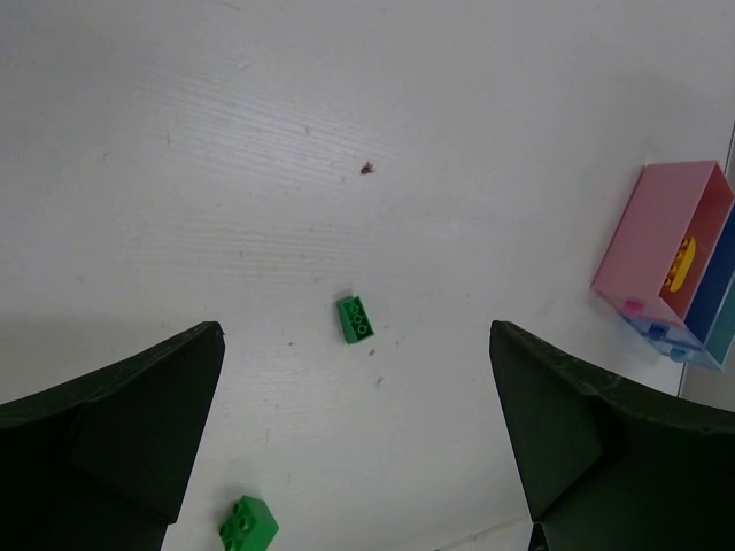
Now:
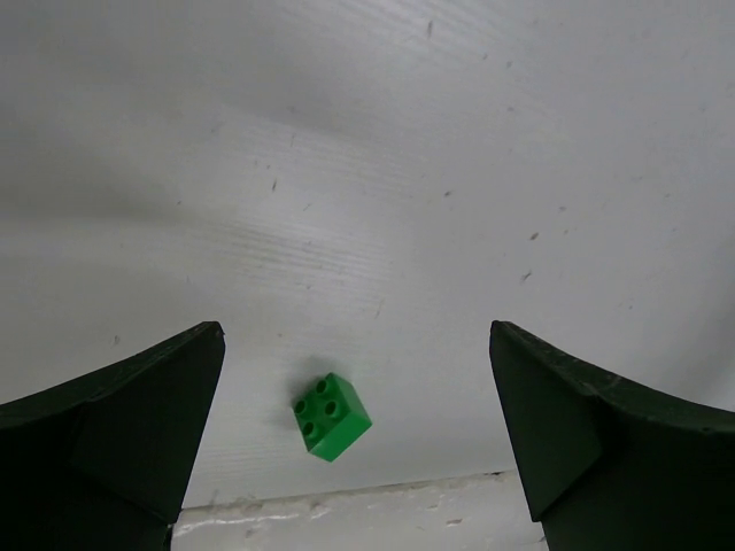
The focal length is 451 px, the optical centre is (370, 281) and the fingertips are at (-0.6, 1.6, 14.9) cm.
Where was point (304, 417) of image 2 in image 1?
[226, 537]
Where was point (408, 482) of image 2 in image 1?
out of view
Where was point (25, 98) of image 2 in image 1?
out of view
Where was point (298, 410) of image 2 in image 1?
[221, 533]
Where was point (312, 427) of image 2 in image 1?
[231, 542]
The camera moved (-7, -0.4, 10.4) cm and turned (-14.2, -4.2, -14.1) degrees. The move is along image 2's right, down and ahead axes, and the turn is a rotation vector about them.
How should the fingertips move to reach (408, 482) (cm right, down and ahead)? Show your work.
In image 1: out of view, so can't triangulate
Depth: about 33.8 cm
Right of the camera = (x - centre x) * depth / focal length = (408 - 370) * 33.8 / 451 = 2.8 cm
Down from the camera = (y - centre y) * depth / focal length = (482 - 281) * 33.8 / 451 = 15.1 cm
From the fingertips = (right, down, depth) - fingertips = (2.8, 15.1, 33.8) - (-0.6, 1.6, 14.9) = (3.4, 13.5, 18.9) cm
Between the fingers? no
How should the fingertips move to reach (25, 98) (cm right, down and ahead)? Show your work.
In image 1: out of view, so can't triangulate
Depth: about 13.8 cm
Right of the camera: about -10.7 cm
Down from the camera: about -5.7 cm
From the fingertips = (right, down, depth) - fingertips = (-10.7, -5.7, 13.8) - (-0.6, 1.6, 14.9) = (-10.1, -7.3, -1.1) cm
Between the fingers? no
